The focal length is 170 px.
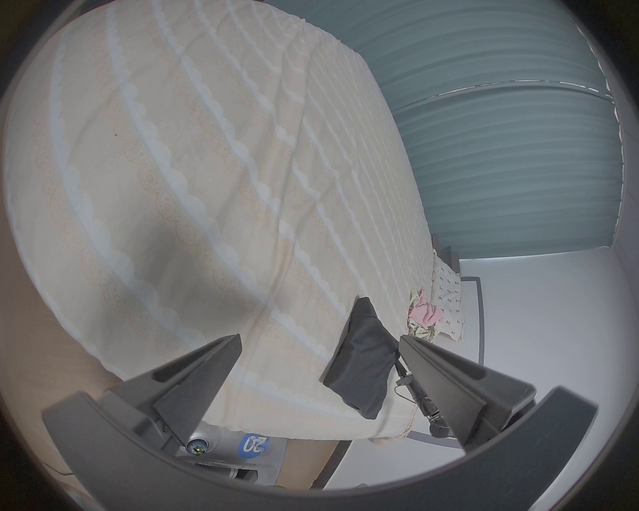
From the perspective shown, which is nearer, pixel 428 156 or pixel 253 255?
pixel 253 255

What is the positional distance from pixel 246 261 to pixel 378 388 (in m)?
0.416

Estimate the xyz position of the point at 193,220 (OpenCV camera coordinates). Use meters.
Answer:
(-0.108, -0.031, 0.128)

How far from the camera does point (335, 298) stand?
0.272m

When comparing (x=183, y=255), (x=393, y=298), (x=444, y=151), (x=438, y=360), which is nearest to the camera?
(x=438, y=360)

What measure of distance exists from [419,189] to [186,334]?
1810 mm

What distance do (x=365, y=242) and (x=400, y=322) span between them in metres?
0.366

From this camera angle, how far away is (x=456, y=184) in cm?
120.4

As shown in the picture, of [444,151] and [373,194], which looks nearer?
[373,194]

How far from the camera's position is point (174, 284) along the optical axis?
0.113 m

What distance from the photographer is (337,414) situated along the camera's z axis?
0.843 ft

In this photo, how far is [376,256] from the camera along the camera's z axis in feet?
1.313

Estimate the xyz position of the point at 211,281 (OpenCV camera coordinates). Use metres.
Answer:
(-0.096, 0.023, 0.138)

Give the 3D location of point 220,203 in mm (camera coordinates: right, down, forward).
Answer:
(-93, -50, 147)

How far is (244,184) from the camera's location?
16.6cm

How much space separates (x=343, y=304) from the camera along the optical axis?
0.288 meters

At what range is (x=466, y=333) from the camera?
106.0 cm

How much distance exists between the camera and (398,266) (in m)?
0.540

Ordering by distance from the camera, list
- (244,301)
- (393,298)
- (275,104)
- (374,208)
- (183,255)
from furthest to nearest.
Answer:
(393,298) > (374,208) > (275,104) > (244,301) > (183,255)

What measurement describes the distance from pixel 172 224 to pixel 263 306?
0.386ft

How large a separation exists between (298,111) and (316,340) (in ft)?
1.155

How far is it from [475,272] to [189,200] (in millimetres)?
2172

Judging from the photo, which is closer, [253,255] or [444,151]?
[253,255]
